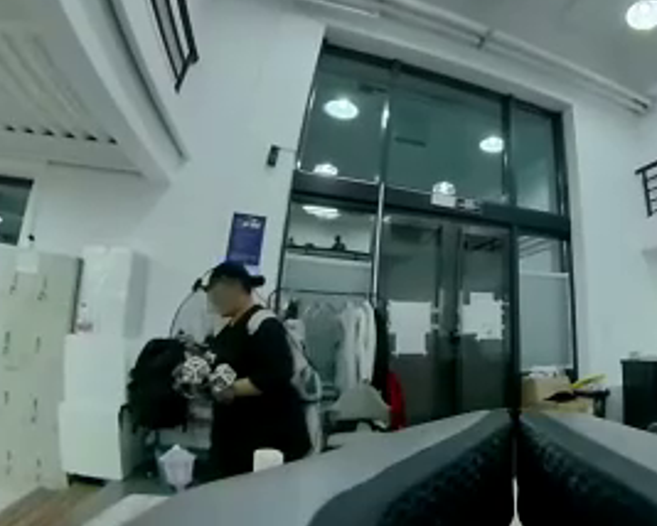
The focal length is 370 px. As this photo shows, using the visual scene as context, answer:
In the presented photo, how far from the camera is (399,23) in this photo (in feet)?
13.676

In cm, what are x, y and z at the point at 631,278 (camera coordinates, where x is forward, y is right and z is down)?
(394.6, 403.0, 30.4)

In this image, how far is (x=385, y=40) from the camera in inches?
165.23

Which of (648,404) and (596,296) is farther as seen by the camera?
(596,296)

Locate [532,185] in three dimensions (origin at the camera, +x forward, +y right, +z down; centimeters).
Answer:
(452.7, 272.1, -108.6)

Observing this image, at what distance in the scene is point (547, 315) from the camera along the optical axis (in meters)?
4.170

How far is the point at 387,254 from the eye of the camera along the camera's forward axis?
4100 mm

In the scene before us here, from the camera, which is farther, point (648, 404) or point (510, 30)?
point (510, 30)

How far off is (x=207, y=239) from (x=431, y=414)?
2820 mm

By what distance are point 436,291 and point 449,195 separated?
3.765 ft

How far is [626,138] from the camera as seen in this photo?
4349mm

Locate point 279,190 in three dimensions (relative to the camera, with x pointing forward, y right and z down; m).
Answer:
(3.803, -0.486, -0.686)

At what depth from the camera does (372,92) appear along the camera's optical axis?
4.448 metres

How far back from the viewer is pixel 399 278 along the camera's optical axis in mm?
4066

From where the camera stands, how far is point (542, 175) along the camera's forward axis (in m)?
4.573

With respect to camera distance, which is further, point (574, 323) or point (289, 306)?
point (574, 323)

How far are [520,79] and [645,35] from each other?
214.1 cm

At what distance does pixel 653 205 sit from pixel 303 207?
4.949 m

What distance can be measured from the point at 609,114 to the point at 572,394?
4428 mm

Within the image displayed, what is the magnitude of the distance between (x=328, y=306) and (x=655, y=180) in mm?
5010

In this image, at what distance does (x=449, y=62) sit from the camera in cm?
428.2
